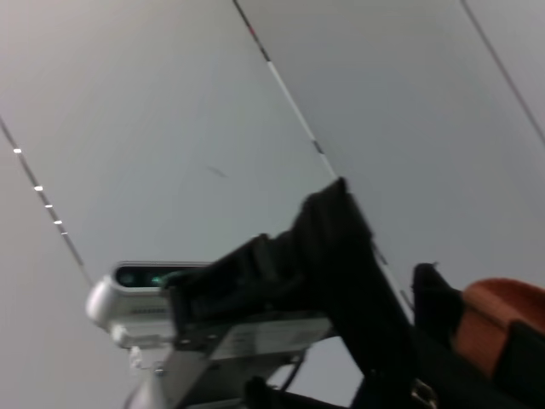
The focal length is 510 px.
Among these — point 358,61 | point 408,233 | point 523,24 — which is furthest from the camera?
point 408,233

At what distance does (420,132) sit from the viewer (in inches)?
23.35

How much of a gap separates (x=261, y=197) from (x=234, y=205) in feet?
0.146

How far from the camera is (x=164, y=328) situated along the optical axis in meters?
0.255

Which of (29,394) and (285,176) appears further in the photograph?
(285,176)

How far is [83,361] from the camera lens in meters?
0.698

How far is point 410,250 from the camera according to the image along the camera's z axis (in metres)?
0.737

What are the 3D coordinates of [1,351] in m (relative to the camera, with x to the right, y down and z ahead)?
(-0.361, 0.190, 0.678)

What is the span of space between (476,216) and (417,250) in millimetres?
153

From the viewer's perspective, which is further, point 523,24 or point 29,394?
point 29,394

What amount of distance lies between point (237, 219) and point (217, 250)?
5.6 cm

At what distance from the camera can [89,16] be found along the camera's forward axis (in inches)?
30.41

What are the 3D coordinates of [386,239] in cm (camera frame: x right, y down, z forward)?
(16.4, 5.0, 78.2)

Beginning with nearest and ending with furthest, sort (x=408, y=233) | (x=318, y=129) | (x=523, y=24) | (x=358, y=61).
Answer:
1. (x=523, y=24)
2. (x=358, y=61)
3. (x=408, y=233)
4. (x=318, y=129)

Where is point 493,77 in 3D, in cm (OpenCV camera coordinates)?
(19.3, -11.5, 46.7)

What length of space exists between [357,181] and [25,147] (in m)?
0.475

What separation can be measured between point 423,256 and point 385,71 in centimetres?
26.5

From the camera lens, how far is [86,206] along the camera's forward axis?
0.731 metres

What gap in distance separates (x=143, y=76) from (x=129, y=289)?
0.609 meters

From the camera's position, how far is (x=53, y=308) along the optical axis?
70.0 cm

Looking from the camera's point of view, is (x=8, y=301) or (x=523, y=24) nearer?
(x=523, y=24)

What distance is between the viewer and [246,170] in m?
0.791

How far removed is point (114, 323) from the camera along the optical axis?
0.796 ft
